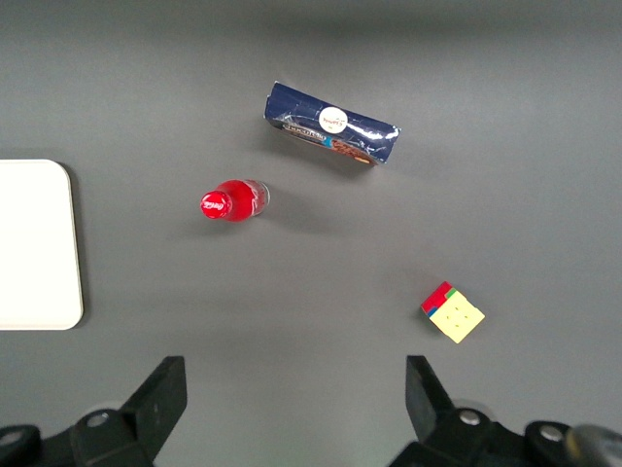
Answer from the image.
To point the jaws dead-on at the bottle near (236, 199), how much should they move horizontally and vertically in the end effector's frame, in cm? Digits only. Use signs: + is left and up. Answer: [8.0, 5.7]
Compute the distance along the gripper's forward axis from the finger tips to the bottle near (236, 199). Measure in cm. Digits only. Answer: 27.2
